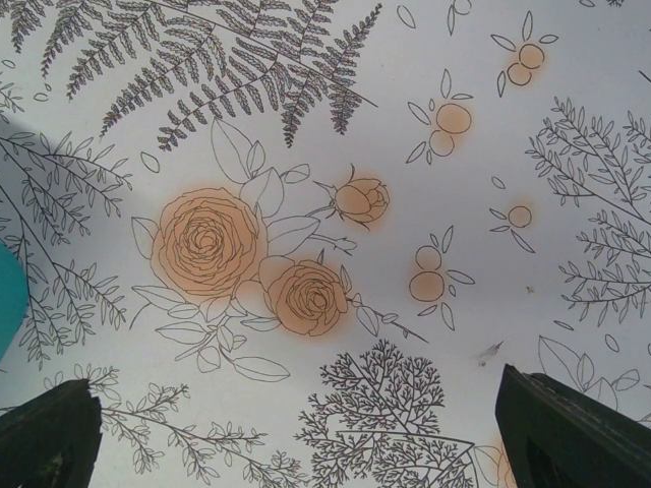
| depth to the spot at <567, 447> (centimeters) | 7.9 |
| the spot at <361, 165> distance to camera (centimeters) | 15.9 |
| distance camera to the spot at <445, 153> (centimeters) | 16.1 |
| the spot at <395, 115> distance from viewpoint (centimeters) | 16.0 |
